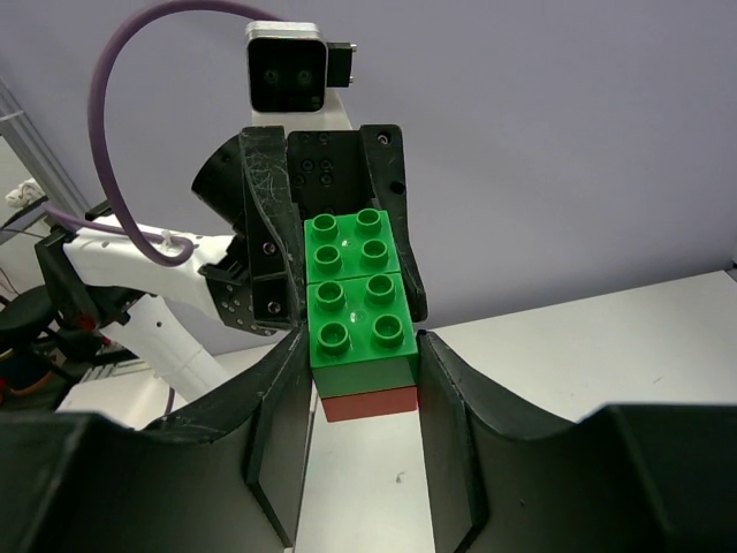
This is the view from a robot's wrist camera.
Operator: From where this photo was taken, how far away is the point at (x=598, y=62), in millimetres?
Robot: About 601 millimetres
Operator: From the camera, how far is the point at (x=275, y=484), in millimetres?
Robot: About 90 millimetres
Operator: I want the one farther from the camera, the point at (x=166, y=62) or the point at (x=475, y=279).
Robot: The point at (x=475, y=279)
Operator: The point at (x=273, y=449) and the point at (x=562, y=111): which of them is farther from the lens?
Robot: The point at (x=562, y=111)
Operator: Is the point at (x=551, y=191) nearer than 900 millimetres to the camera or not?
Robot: Yep
